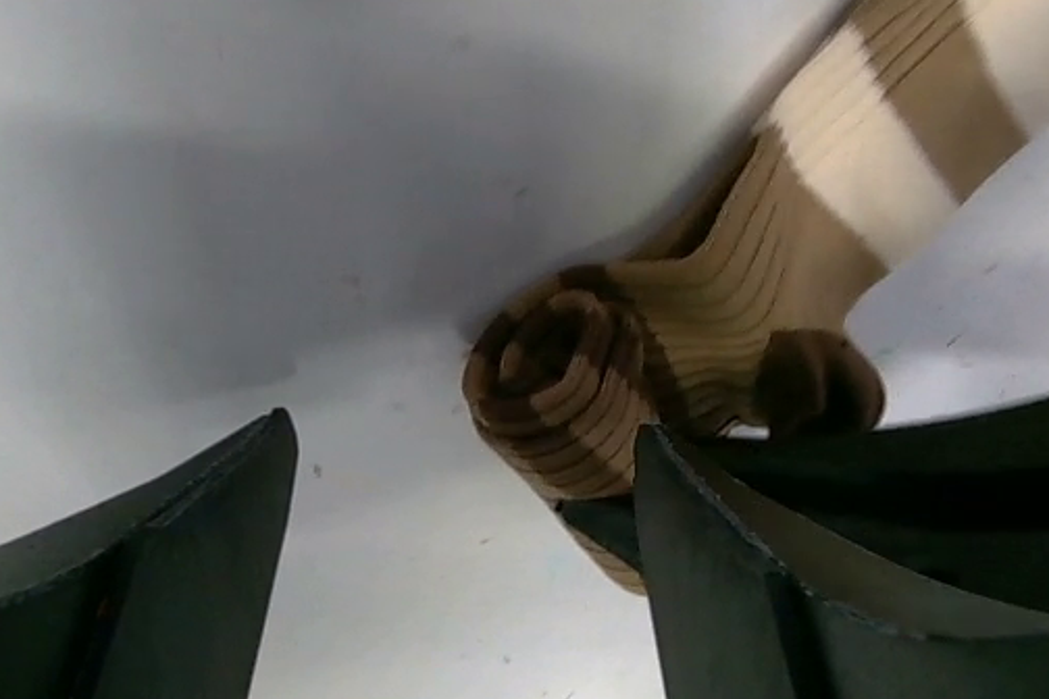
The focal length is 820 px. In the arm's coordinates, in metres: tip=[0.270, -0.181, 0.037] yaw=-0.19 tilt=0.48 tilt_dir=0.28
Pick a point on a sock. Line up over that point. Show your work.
Sock: pixel (1022, 1)
Going straight down, the gripper lands at: (409, 345)
Error right in the picture: about 0.131 m
Error up in the picture: about 0.059 m
Picture right, in the arm's axes = (cos(yaw), sin(yaw)) = (cos(-0.19), sin(-0.19)) = (0.982, -0.189)
Picture up, in the arm's axes = (-sin(yaw), cos(yaw)) = (0.189, 0.982)
Move = error right * picture right + error up * picture up = 0.131 * (0.982, -0.189) + 0.059 * (0.189, 0.982) = (0.140, 0.033) m
New position = tip + move = (0.270, -0.181) + (0.140, 0.033) = (0.410, -0.148) m
Distance to move = sqrt(0.140^2 + 0.033^2) = 0.144 m
Lined up before moving (within 0.02 m)? 0.144 >= 0.02, so no
